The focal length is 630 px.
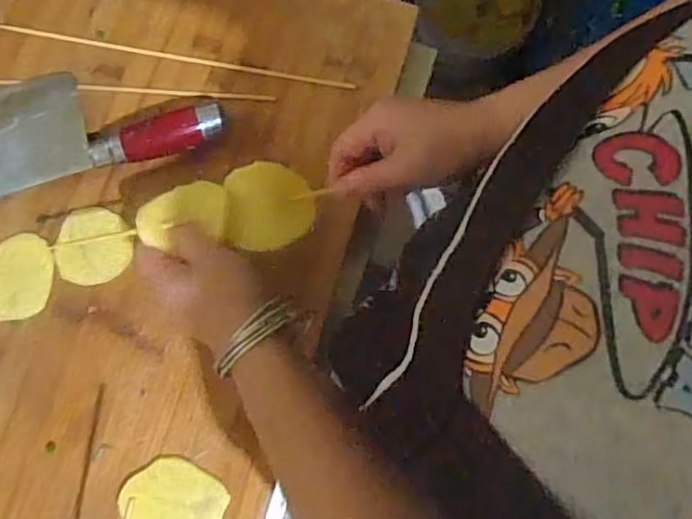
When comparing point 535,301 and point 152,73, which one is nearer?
point 535,301

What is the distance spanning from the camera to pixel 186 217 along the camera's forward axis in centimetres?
43.3

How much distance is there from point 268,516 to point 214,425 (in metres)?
0.07

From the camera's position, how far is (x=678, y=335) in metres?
0.18

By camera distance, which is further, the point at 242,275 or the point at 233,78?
the point at 233,78

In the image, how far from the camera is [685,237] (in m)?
0.20

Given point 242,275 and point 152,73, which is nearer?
point 242,275

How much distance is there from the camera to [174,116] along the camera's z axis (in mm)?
475

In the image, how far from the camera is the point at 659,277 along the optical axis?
19.5 cm

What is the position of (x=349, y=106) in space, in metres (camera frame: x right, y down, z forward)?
(0.002, -0.130, 0.522)

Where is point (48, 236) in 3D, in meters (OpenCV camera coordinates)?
(-0.237, -0.018, 0.485)

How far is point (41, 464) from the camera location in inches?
18.21

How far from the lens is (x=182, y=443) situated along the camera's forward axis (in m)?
0.48

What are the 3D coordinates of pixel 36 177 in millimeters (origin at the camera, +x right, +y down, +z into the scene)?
(-246, -66, 480)

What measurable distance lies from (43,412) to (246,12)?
1.183 ft

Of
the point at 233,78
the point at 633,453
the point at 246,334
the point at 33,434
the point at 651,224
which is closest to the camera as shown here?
the point at 633,453

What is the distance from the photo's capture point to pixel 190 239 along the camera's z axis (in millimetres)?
418

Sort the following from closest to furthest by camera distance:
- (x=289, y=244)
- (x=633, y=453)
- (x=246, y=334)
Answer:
(x=633, y=453) < (x=246, y=334) < (x=289, y=244)

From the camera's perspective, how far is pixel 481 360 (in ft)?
0.73

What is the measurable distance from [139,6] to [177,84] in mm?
82

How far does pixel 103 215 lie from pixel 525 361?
0.38 m

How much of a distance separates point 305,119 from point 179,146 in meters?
0.11

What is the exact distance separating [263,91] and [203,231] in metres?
0.16
